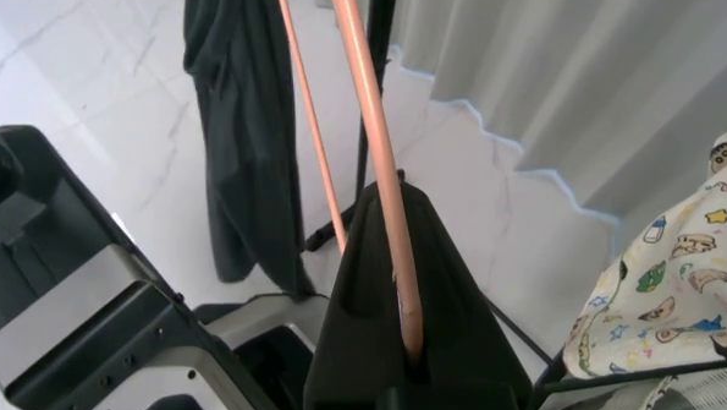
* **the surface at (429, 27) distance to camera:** 141.9 cm
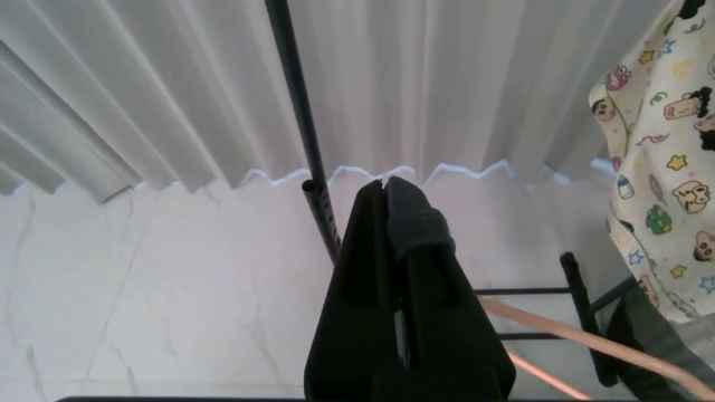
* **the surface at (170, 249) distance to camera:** 142.0 cm
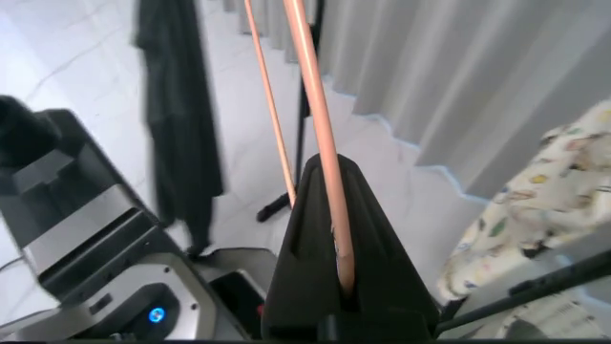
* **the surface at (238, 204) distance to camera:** 129.2 cm
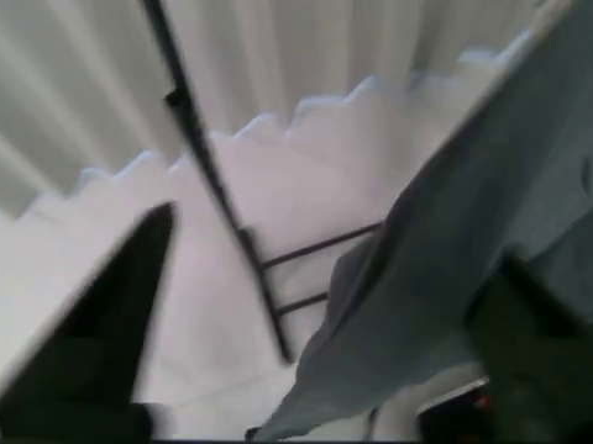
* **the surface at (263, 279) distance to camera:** 115.0 cm
